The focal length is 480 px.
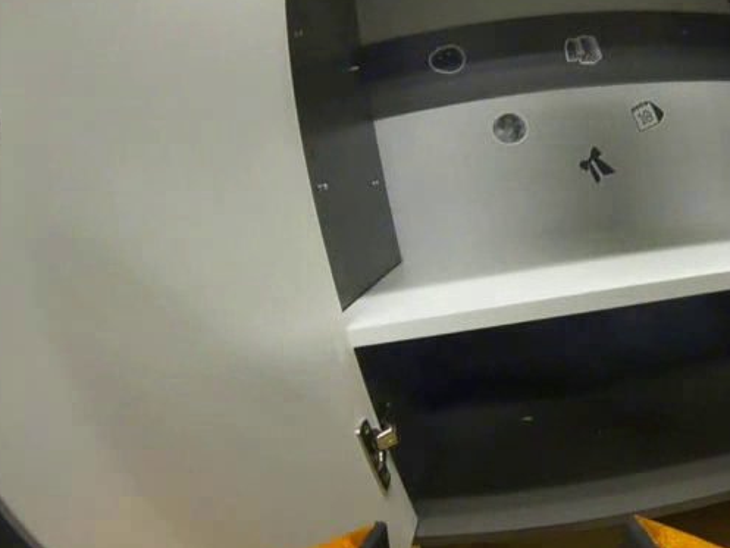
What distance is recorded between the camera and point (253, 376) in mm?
227

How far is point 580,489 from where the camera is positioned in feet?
0.98

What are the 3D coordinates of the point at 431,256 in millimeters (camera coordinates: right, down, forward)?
(79, -24, 568)

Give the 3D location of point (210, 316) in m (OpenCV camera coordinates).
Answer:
(-0.073, 0.020, 0.210)

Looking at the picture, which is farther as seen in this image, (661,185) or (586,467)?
(661,185)

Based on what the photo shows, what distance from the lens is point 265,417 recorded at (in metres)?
0.22

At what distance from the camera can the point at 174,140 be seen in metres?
0.20

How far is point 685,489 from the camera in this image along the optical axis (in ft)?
0.83

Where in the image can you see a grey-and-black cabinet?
[607,276]

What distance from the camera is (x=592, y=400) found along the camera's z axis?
423mm

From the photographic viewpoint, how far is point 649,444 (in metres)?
0.32

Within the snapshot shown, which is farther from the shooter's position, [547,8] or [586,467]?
[547,8]

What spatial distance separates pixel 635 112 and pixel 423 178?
0.883 feet

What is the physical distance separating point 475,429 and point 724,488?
254 mm

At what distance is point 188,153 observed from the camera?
0.697 feet

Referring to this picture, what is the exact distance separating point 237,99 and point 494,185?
0.35 m

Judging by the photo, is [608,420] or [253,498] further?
[608,420]

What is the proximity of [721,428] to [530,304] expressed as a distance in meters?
0.24
